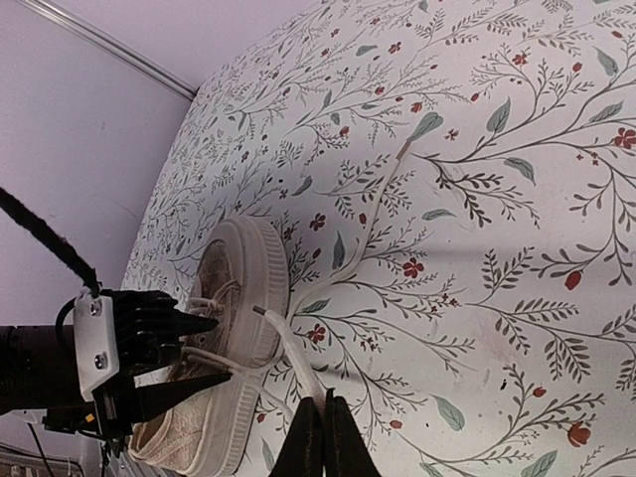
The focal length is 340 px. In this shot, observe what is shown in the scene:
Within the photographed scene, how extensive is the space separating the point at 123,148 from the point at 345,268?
2.366ft

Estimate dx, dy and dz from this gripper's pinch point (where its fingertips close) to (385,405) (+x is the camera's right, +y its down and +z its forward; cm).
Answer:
(3.9, 5.3, 9.6)

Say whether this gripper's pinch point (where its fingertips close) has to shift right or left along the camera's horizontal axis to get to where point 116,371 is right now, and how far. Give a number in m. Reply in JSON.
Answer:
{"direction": "left", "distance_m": 0.116}

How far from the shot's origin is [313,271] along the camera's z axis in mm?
274

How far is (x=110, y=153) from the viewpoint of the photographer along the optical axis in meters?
0.69

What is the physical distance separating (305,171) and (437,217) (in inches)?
6.17

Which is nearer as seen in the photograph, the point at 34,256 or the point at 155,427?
the point at 155,427

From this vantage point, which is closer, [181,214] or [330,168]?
[330,168]

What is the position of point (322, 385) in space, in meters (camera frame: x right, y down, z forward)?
(0.002, 0.106, 0.227)

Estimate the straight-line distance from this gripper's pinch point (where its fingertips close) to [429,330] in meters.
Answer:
0.12

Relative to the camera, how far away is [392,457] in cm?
17.2

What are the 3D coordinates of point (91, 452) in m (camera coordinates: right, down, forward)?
(-0.500, 0.475, 0.521)

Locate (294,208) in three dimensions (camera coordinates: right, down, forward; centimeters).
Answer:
(-2.4, -2.7, 32.1)

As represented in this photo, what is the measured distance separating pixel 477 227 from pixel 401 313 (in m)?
0.07

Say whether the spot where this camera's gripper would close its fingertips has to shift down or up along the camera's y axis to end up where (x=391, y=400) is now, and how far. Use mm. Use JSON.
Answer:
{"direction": "down", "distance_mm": 49}

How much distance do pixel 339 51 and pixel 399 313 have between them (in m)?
0.33

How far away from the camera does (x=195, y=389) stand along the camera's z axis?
0.709ft

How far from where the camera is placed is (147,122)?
0.76 metres

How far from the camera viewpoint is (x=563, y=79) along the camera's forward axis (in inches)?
6.88

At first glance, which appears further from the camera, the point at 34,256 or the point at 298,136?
the point at 34,256

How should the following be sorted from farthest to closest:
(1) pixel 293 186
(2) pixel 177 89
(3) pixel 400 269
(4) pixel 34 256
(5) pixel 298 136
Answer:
(2) pixel 177 89
(4) pixel 34 256
(5) pixel 298 136
(1) pixel 293 186
(3) pixel 400 269

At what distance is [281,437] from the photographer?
231mm

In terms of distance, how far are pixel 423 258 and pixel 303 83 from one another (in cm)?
29.9

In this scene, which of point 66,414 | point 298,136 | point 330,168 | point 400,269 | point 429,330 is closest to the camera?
point 429,330

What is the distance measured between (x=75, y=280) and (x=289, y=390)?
0.66m

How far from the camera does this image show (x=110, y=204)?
2.292 feet

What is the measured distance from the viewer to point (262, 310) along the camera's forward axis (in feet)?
0.85
